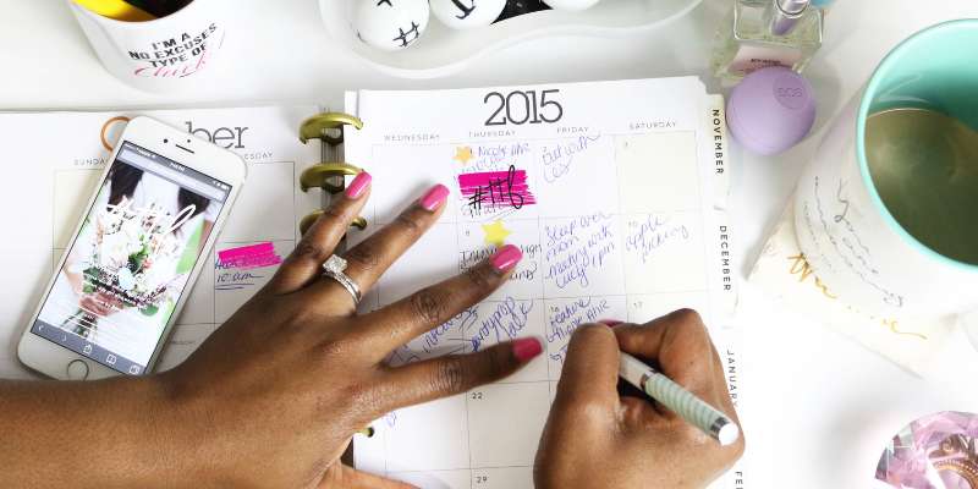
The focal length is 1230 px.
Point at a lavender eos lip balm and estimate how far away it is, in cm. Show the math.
Location: (772, 110)
Opposite edges: (734, 137), (808, 83)
Apparent size = √((808 − 734)² + (137 − 83)²) = 92 px
Physical size ≈ 4.5 cm
Depth = focal length × physical size ÷ apparent size = 1230 × 4.5 ÷ 92 = 60.2 cm
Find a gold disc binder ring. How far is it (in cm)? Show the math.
Location: (318, 213)
Opposite edges: (298, 221), (366, 223)
Apparent size = √((366 − 298)² + (223 − 221)²) = 68 px
Physical size ≈ 3.3 cm
Depth = focal length × physical size ÷ apparent size = 1230 × 3.3 ÷ 68 = 59.7 cm
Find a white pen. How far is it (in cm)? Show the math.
Location: (679, 400)
Opposite edges: (620, 361), (737, 438)
Apparent size = √((737 − 620)² + (438 − 361)²) = 140 px
Physical size ≈ 5.8 cm
Depth = focal length × physical size ÷ apparent size = 1230 × 5.8 ÷ 140 = 51.0 cm
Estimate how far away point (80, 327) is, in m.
0.601
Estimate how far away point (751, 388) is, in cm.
60.7
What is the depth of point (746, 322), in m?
0.610
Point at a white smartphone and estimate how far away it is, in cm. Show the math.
Location: (132, 254)
Opposite edges: (61, 377), (201, 139)
Apparent size = √((201 − 61)² + (377 − 139)²) = 276 px
Physical size ≈ 13.6 cm
Depth = focal length × physical size ÷ apparent size = 1230 × 13.6 ÷ 276 = 60.6 cm
